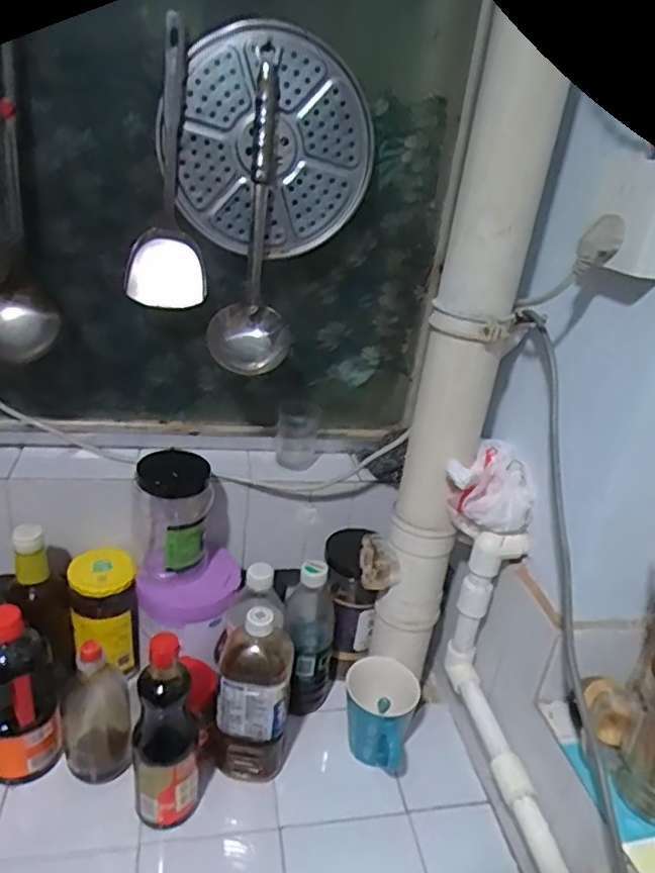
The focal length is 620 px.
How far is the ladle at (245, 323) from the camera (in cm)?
71.1
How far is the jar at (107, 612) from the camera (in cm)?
79.7
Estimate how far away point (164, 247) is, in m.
0.685
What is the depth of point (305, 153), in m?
0.712
